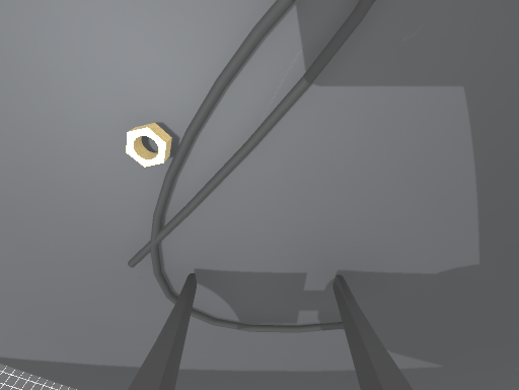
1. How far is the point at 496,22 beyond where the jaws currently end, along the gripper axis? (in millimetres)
6 millimetres.
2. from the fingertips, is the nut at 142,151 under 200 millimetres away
Yes.
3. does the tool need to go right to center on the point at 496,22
Yes.
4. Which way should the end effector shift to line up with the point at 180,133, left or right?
Left.
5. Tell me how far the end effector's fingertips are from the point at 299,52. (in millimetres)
100 millimetres.
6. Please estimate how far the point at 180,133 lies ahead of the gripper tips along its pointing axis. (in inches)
0.2 inches.
